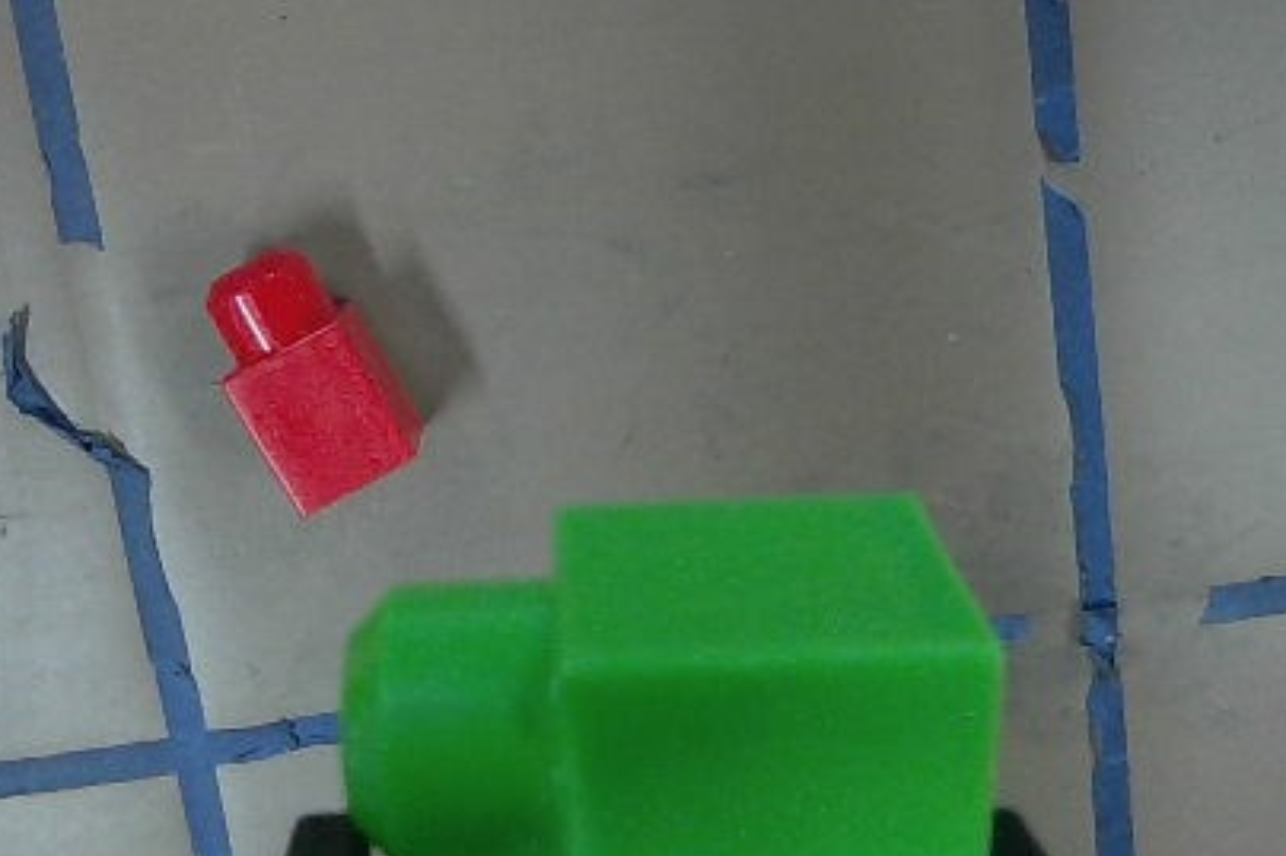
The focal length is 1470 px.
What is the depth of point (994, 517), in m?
0.38
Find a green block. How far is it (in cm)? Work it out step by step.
Pixel: (673, 781)
Endpoints: (351, 806), (991, 806)
Apparent size = 991 - 351 = 640 px
True size: about 5.9 cm
Distance from the camera = focal length * true size / apparent size = 1470 * 5.9 / 640 = 13.6 cm
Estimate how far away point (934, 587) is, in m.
0.14
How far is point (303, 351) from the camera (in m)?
0.34
